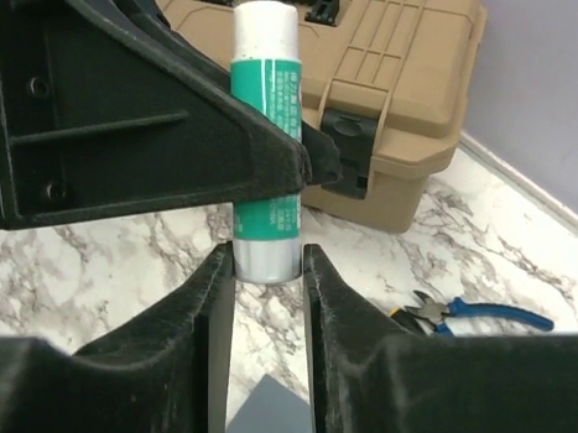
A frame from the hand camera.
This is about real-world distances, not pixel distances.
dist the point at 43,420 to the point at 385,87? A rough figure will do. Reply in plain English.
Approximately 17 inches.
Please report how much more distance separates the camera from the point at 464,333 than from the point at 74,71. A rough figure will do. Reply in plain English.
Estimated 17 inches.
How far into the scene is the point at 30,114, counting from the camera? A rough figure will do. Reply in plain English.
The camera is 5 inches from the point at 30,114.
